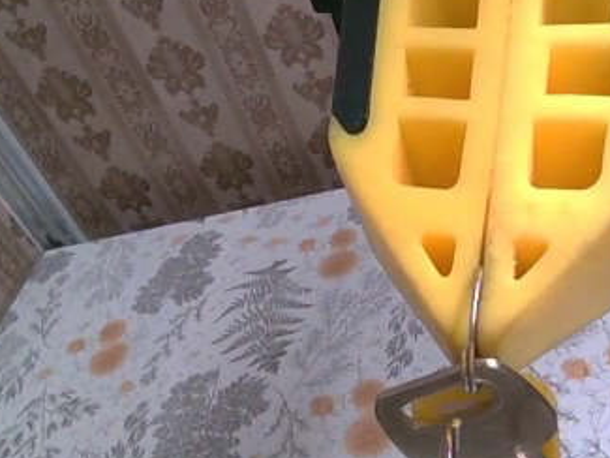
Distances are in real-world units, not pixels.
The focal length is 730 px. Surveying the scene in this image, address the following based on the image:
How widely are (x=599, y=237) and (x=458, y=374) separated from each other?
2.7 cm

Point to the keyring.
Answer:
[472,344]

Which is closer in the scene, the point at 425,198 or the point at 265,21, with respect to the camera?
the point at 425,198

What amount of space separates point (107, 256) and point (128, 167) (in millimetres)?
120

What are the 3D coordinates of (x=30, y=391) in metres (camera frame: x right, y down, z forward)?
(-0.259, 0.157, 0.745)

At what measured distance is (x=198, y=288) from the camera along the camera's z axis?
78.2 centimetres

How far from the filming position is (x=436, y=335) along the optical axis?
4.17 inches

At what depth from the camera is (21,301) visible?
2.915ft

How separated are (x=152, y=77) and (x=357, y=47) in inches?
31.04

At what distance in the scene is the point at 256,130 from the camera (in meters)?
0.884

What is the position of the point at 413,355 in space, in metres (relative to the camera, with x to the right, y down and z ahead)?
(0.090, 0.104, 0.592)

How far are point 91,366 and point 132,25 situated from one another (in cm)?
36.2

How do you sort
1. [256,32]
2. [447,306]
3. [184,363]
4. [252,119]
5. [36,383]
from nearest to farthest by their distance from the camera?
[447,306]
[184,363]
[36,383]
[256,32]
[252,119]

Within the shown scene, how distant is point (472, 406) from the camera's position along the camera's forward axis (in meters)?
0.100

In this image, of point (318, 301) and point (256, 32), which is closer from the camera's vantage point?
point (318, 301)

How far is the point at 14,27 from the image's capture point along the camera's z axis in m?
0.856

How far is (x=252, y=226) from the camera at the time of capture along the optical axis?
2.750 feet

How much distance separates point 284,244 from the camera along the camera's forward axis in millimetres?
785
